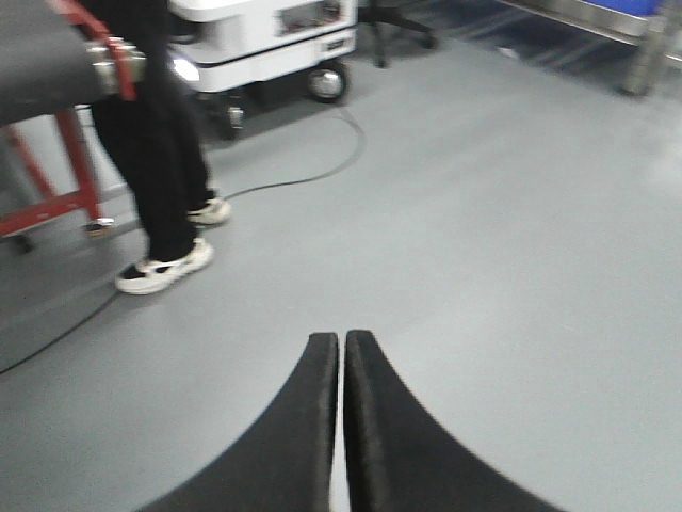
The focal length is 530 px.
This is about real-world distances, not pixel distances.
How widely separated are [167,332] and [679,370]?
1.317 m

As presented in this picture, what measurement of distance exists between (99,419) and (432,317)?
2.817ft

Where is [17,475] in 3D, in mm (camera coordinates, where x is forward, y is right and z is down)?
(1107, -675, 495)

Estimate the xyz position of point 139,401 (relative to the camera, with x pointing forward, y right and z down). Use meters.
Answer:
(1.244, -0.472, 0.382)

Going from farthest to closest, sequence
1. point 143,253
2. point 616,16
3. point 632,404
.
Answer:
point 616,16
point 143,253
point 632,404

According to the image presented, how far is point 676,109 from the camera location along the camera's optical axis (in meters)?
2.433

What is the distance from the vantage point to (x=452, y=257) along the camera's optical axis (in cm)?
163.4

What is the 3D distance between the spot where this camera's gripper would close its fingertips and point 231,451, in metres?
0.052

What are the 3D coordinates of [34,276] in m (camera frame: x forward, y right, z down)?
(1.534, -0.883, 0.109)

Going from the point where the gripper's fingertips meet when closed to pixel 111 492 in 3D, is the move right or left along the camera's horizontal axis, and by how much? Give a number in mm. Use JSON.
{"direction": "left", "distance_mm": 470}

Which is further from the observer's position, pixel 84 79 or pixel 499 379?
pixel 499 379

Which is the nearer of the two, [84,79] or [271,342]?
[84,79]

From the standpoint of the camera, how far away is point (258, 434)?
7.6 centimetres

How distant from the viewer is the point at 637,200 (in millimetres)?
1890

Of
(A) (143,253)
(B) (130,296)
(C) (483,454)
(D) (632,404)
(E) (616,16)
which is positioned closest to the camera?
(C) (483,454)

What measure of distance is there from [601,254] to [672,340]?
0.343 meters

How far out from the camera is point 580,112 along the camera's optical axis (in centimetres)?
238.0

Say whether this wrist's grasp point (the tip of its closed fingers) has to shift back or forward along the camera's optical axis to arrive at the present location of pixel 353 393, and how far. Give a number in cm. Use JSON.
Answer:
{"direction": "back", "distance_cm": 2.5}

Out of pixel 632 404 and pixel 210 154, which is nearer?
pixel 632 404

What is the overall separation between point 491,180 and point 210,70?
3.623ft

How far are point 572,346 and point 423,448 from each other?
1465 millimetres

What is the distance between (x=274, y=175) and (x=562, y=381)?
1180 millimetres

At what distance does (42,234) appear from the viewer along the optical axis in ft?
5.489

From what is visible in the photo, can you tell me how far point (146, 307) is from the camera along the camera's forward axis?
146.3cm

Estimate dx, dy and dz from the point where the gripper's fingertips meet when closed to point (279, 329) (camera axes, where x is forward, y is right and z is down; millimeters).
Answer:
(1290, -162, 212)

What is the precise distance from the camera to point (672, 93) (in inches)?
100.62

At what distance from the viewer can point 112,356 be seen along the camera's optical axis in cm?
133.7
